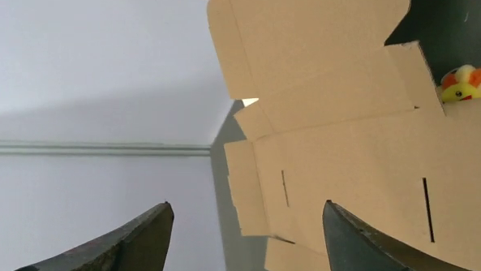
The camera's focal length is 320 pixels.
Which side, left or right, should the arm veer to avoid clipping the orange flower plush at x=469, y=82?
Left

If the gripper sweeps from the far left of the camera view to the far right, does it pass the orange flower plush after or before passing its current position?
After

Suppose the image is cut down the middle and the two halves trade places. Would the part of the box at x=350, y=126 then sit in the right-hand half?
No

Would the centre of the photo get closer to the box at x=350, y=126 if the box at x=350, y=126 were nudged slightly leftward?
Yes

